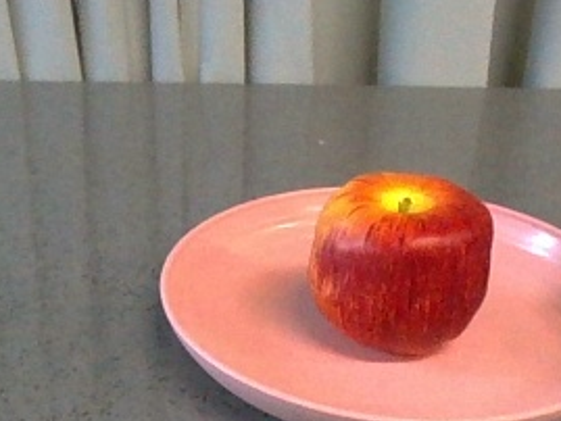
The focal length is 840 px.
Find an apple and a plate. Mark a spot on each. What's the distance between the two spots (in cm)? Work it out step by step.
Apple: at (401, 244), depth ≈ 29.8 cm
Plate: at (553, 338), depth ≈ 34.9 cm
Gap across the image ≈ 8.1 cm
Depth gap = 34.9 − 29.8 = 5.1 cm
Straight-line distance = √(gap across the image² + depth gap²) = √(8.1² + 5.1²) = 9.6 cm
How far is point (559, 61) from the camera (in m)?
0.71
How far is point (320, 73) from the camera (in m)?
0.73
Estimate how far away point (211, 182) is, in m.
0.52
